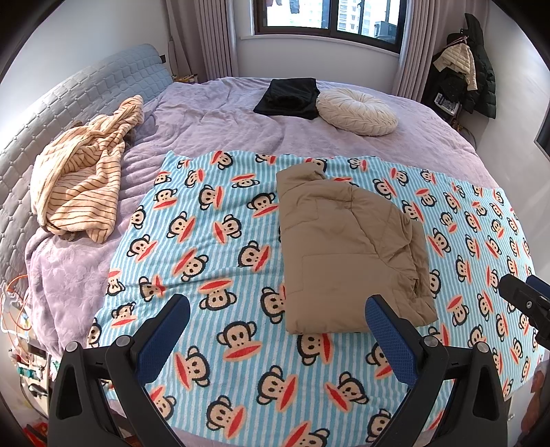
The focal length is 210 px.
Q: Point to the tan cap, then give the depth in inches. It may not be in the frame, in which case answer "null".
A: null
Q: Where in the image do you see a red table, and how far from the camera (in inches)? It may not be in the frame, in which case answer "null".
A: null
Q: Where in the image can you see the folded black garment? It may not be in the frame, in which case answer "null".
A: (289, 98)
